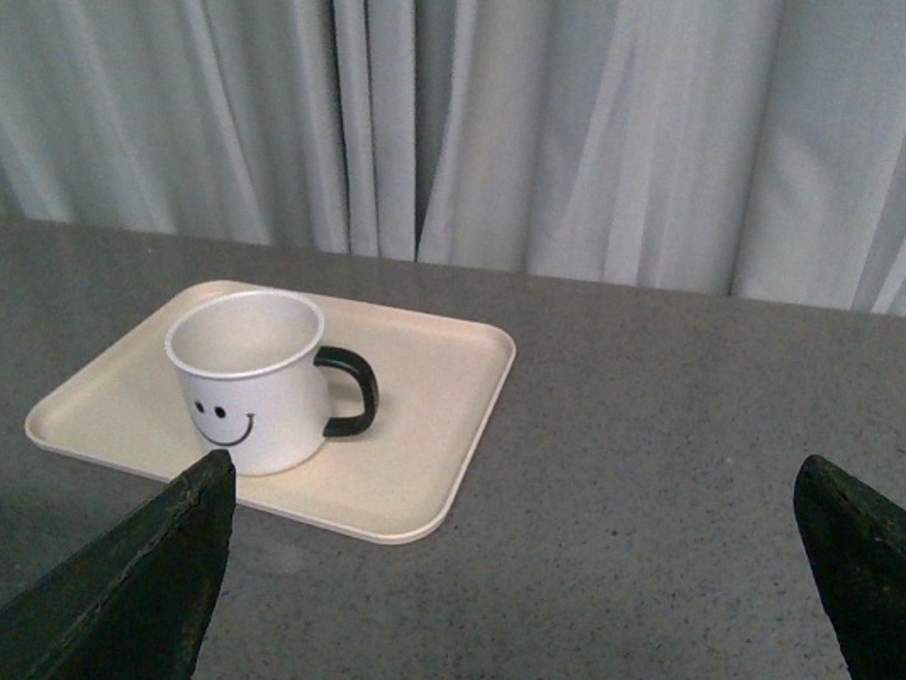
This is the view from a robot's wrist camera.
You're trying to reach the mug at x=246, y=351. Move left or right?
left

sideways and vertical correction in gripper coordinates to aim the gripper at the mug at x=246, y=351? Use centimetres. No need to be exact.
15 cm left, 18 cm down

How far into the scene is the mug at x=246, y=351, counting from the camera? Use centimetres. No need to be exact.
45 cm

